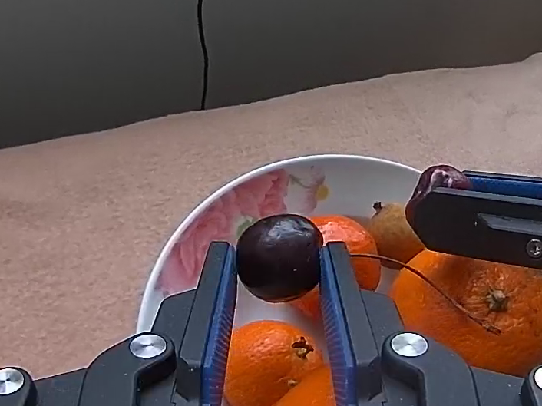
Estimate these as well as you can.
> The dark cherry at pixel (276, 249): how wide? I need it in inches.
Approximately 0.8 inches.
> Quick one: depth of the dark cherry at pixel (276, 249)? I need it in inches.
Approximately 4.6 inches.
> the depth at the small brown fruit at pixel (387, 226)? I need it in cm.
Approximately 18.5 centimetres.
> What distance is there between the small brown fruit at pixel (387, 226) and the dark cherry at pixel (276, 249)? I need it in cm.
Approximately 8.2 centimetres.
